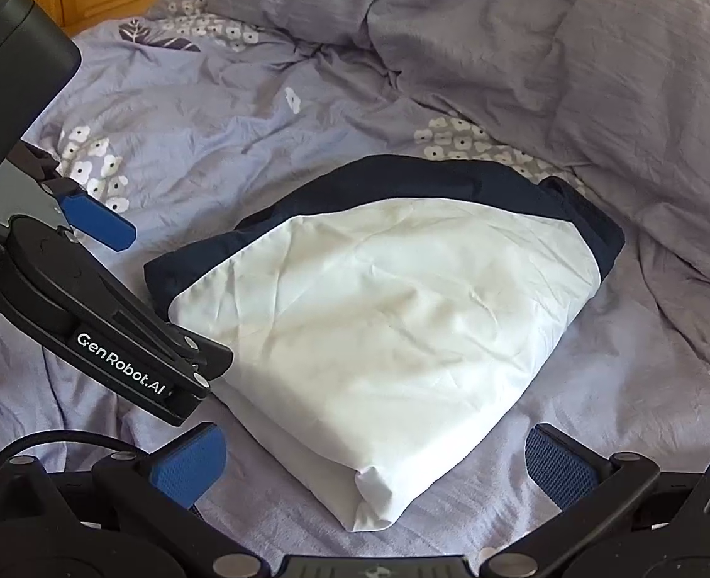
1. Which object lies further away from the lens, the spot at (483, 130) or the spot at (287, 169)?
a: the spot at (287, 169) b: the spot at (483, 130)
b: the spot at (483, 130)
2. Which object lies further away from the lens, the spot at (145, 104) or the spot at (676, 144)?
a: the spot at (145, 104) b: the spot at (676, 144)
a: the spot at (145, 104)
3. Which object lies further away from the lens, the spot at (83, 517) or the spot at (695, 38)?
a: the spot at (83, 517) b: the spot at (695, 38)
b: the spot at (695, 38)
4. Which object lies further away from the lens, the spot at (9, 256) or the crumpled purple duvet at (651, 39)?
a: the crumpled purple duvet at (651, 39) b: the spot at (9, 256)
a: the crumpled purple duvet at (651, 39)
